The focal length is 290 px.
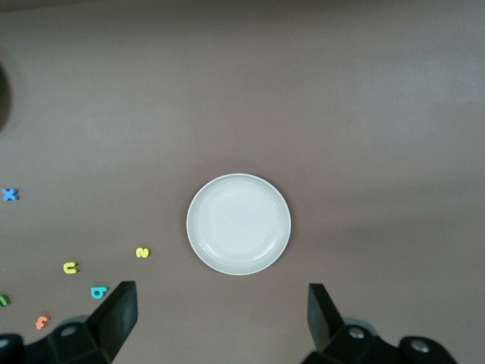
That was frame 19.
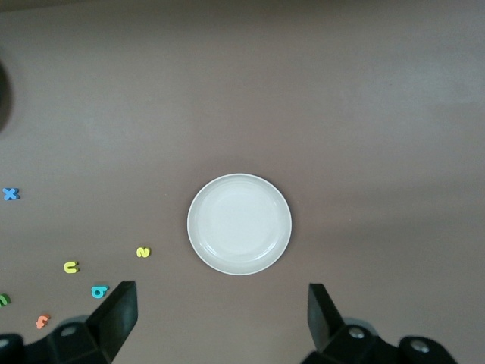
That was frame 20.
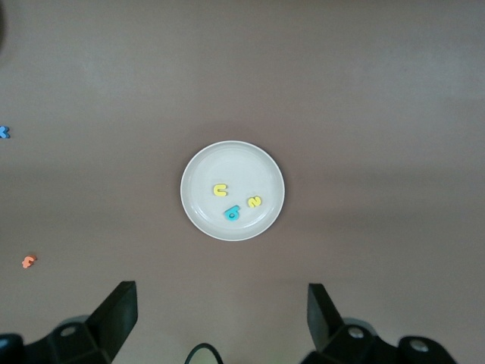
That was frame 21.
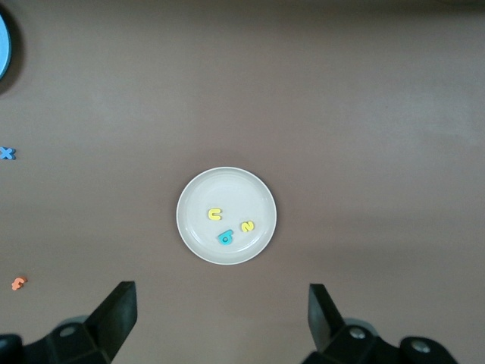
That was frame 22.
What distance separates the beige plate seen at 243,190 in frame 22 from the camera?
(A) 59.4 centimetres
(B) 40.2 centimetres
A
